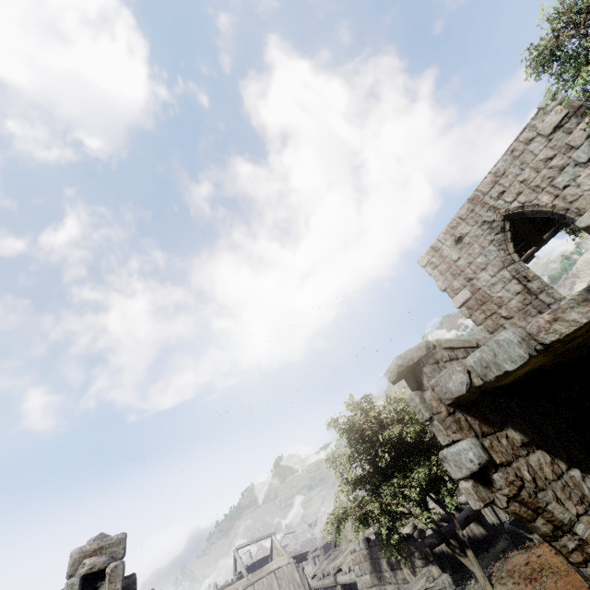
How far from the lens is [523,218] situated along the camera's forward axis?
34.0 feet

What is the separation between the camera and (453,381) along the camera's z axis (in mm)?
4516

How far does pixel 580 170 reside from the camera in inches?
295

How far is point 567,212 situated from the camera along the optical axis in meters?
7.68

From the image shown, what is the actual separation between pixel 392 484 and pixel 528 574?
463 centimetres

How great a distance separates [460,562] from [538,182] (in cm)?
2095

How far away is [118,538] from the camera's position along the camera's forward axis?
16.4ft

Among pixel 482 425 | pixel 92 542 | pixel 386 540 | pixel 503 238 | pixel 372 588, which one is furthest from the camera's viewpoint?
pixel 372 588

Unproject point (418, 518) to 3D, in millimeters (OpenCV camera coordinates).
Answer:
(4377, 7892, 10414)

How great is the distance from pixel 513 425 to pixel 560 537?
1385 mm

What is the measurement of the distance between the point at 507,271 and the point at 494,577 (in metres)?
10.7

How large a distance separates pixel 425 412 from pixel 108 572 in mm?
5262

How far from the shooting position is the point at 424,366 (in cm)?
506

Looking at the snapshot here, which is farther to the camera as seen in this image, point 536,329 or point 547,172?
point 547,172

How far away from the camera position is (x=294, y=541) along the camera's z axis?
73.9 metres

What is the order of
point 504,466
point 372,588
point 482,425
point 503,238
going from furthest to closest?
point 372,588 > point 503,238 > point 482,425 > point 504,466

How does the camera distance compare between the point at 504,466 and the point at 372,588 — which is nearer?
the point at 504,466

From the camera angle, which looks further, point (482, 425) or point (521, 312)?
point (521, 312)

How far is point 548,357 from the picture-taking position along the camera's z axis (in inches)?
157

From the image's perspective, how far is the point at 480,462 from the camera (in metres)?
3.98

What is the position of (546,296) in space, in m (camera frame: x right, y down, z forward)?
(6.89, 0.04, 8.09)

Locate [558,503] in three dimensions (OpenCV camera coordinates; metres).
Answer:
(3.59, 2.85, 4.02)

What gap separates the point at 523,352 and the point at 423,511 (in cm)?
969
